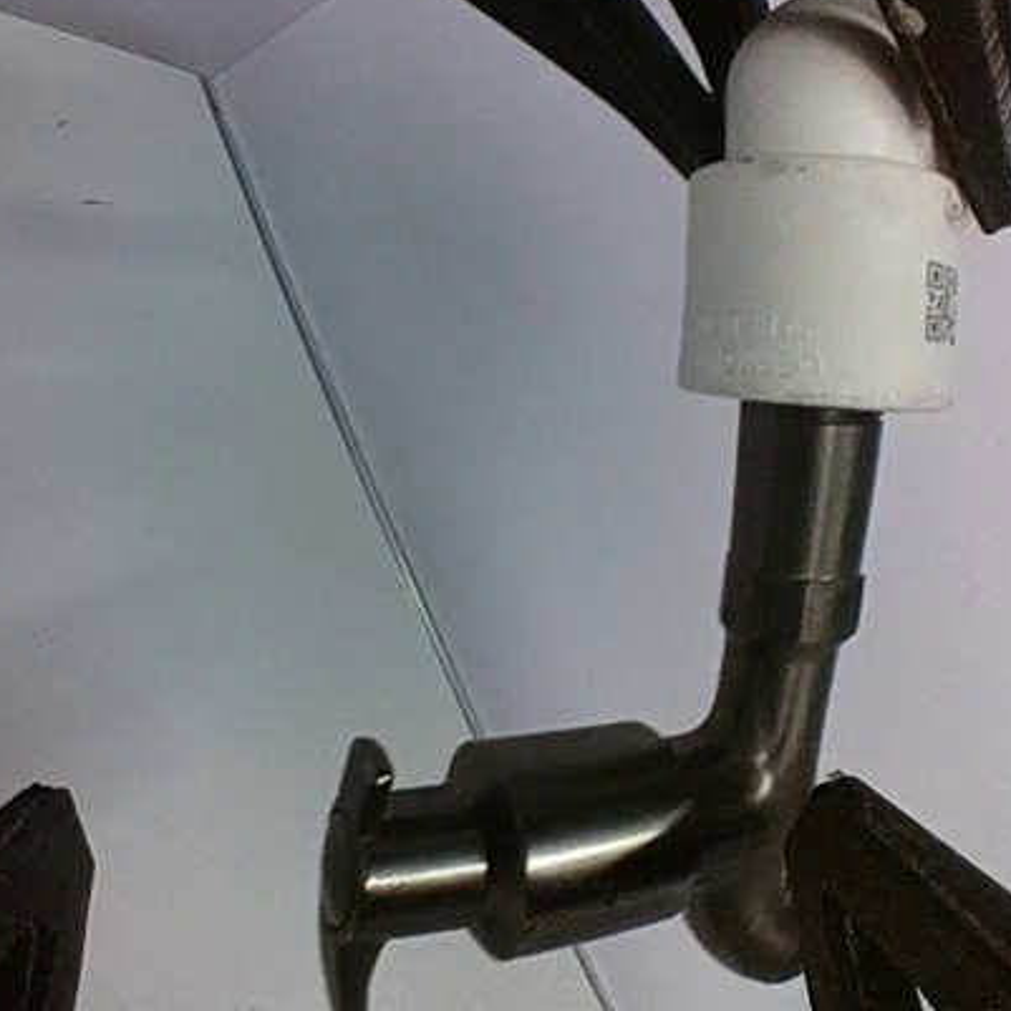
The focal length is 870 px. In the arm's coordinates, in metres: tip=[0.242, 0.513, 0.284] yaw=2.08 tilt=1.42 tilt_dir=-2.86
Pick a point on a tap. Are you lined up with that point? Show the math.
Tap: at (659, 810)
Where the gripper would land if lowered straight down: (427, 848)
Offset right in the picture ≈ 0.018 m
Offset up in the picture ≈ 0.004 m
Picture right, in the arm's axes = (cos(yaw), sin(yaw)) = (cos(2.08), sin(2.08)) = (-0.487, 0.873)
Picture up, in the arm's axes = (-sin(yaw), cos(yaw)) = (-0.873, -0.487)
Move = offset right × picture right + offset up × picture up = 0.018 × (-0.487, 0.873) + 0.004 × (-0.873, -0.487) = (-0.012, 0.014) m
Target = tip + move = (0.242, 0.513) + (-0.012, 0.014) = (0.230, 0.527) m
Distance to move = √((-0.012)² + 0.014²) = 0.018 m
Lined up (within 0.02 m)? 0.018 < 0.02, so yes
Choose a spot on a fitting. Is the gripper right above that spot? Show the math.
Fitting: at (823, 283)
Where the gripper would land if lowered straight down: (427, 848)
Offset right in the picture ≈ -0.015 m (measured in the arm's xy plane; from this camera angle, the point appears right of the landing spot)
Offset up in the picture ≈ 0.045 m
Picture right, in the arm's axes = (cos(yaw), sin(yaw)) = (cos(2.08), sin(2.08)) = (-0.487, 0.873)
Picture up, in the arm's axes = (-sin(yaw), cos(yaw)) = (-0.873, -0.487)
Move = offset right × picture right + offset up × picture up = -0.015 × (-0.487, 0.873) + 0.045 × (-0.873, -0.487) = (-0.032, -0.035) m
Target = tip + move = (0.242, 0.513) + (-0.032, -0.035) = (0.210, 0.478) m
Distance to move = √((-0.032)² + (-0.035)²) = 0.047 m
Lined up (within 0.02 m)? 0.047 ≥ 0.02, so no
